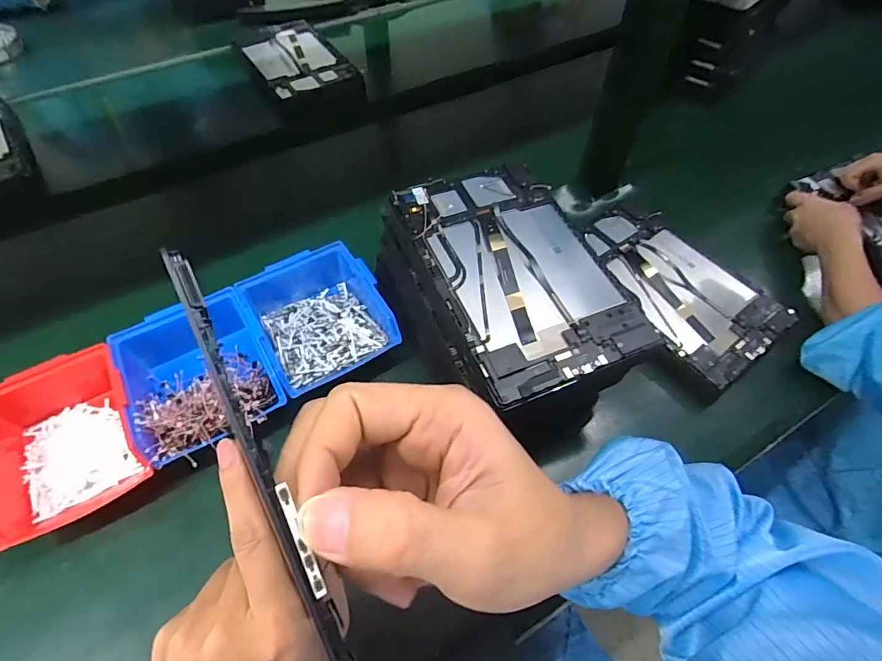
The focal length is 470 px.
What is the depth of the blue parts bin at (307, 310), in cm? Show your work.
Endpoints: (259, 342), (376, 284)
Actual span ≈ 13.8 cm
Span in pixels = √((376 − 259)² + (342 − 284)²) = 131 px
Distance = focal length × actual span ÷ span in pixels = 470 × 13.8 ÷ 131 = 49.5 cm
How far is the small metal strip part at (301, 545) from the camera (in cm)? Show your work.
Endpoints: (280, 483), (323, 598)
Actual span ≈ 3.7 cm
Span in pixels = √((323 − 280)² + (598 − 483)²) = 123 px
Distance = focal length × actual span ÷ span in pixels = 470 × 3.7 ÷ 123 = 14.1 cm
